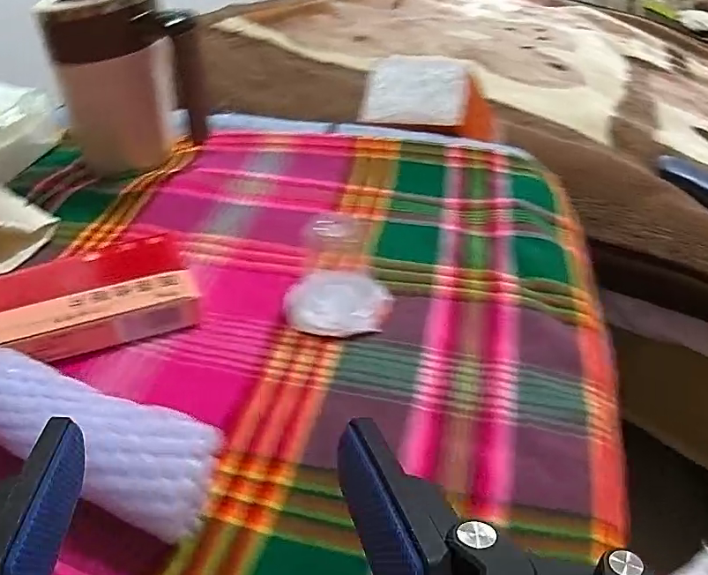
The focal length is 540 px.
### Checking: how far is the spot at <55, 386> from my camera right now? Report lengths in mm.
166mm

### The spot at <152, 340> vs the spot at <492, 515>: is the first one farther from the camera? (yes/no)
yes

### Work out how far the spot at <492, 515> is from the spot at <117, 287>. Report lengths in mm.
183mm

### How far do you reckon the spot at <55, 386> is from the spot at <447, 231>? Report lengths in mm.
218mm

